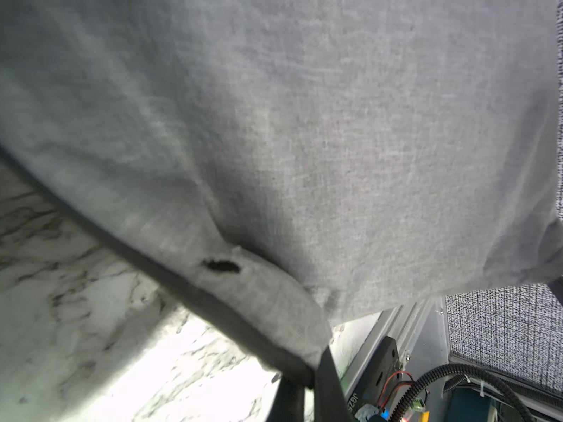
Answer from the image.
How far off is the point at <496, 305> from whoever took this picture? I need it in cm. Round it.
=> ~39 cm
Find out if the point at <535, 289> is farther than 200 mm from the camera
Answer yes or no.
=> Yes
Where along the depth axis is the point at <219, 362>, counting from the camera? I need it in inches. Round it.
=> ~5 in
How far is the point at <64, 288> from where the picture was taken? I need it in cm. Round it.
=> ~9 cm
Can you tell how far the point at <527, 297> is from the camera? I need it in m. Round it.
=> ~0.35 m
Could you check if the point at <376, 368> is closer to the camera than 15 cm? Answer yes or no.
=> No
